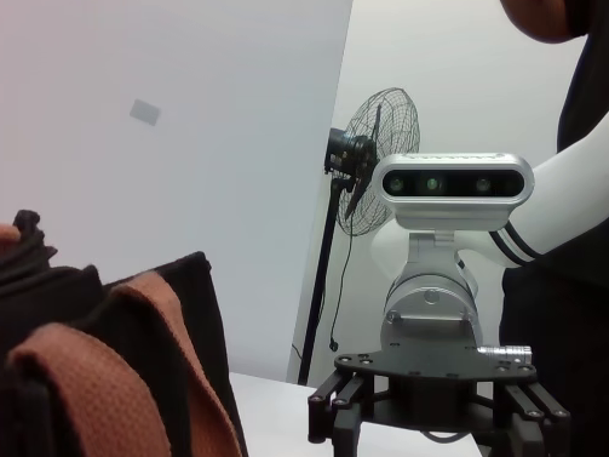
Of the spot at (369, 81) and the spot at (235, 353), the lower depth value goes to the spot at (235, 353).
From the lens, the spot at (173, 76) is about 80 cm away.
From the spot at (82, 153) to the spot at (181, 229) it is 14 cm.
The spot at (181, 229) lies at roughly 82 cm from the camera.
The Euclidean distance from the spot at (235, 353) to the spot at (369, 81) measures 169 cm.
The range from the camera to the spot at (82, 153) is 81 cm.
